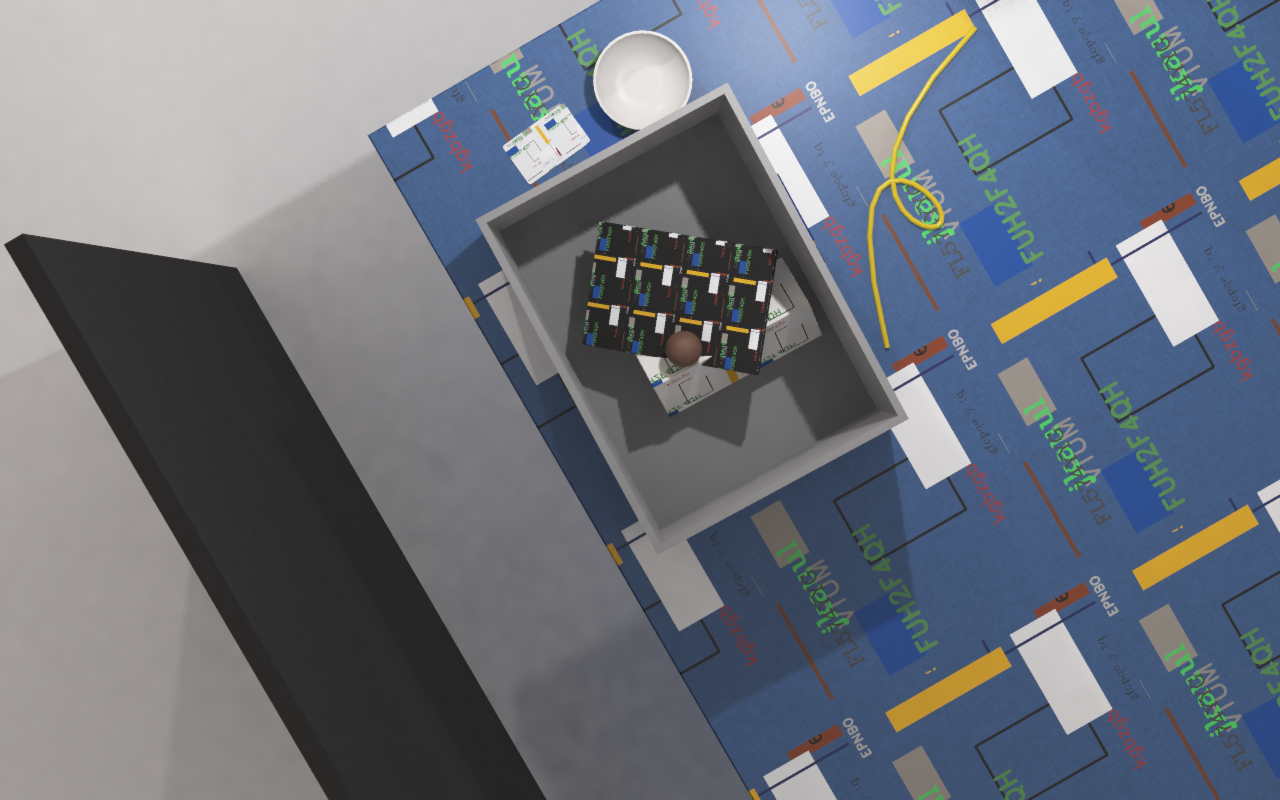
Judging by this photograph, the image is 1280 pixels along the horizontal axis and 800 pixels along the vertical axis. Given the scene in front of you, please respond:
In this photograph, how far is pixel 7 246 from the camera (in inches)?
85.35

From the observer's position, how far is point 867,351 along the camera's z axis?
8.188 feet

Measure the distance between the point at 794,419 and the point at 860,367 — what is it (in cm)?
11.8

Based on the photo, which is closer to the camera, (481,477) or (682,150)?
(682,150)

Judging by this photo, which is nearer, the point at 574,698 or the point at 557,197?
the point at 557,197

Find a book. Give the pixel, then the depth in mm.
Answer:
(679, 295), 2617 mm

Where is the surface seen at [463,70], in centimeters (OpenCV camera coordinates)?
(-24.6, -45.9, 331.5)

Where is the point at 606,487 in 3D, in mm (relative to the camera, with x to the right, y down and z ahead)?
(-38, 100, 2720)

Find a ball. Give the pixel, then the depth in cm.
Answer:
[683,348], 258.1 cm

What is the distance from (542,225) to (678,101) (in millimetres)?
208

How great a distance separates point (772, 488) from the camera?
8.201 feet

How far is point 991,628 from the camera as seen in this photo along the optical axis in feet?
8.939

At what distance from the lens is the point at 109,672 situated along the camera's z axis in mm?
3338

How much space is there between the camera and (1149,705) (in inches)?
107.37

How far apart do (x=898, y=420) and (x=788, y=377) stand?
0.243 metres

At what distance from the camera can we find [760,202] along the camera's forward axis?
106.61 inches

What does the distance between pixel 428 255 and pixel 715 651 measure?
861 millimetres

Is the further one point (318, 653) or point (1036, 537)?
point (1036, 537)

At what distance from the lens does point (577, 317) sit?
2711mm
